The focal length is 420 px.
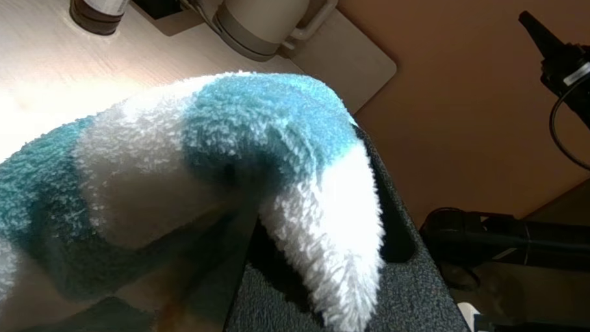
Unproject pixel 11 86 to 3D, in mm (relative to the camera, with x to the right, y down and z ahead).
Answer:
(-303, -85, 437)

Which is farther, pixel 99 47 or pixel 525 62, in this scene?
pixel 525 62

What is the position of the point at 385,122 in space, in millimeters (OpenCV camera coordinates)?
(199, -97, 933)

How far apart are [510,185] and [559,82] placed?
0.497 metres

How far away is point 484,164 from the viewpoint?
35.96 inches

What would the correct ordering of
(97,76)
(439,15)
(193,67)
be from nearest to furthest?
(97,76) → (193,67) → (439,15)

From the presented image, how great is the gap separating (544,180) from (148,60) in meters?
0.814

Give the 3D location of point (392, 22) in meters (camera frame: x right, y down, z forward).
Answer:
(0.193, -0.286, 0.832)

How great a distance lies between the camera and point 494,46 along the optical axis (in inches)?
31.40

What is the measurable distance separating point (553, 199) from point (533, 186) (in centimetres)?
4.9

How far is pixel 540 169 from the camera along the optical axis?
34.86 inches

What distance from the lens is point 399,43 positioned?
0.847 metres

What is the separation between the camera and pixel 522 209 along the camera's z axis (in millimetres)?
938

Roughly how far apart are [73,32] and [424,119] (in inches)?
26.74

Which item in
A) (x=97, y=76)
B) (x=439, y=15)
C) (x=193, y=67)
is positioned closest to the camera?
(x=97, y=76)

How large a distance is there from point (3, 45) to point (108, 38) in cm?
14.4

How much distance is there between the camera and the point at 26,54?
1.557 ft

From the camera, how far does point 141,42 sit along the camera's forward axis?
0.623 metres

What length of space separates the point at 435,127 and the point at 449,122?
0.031m

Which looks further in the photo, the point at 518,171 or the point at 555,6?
the point at 518,171

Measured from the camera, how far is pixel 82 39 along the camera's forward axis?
547 mm

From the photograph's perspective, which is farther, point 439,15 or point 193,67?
point 439,15

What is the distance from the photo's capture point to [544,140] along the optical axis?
2.783ft
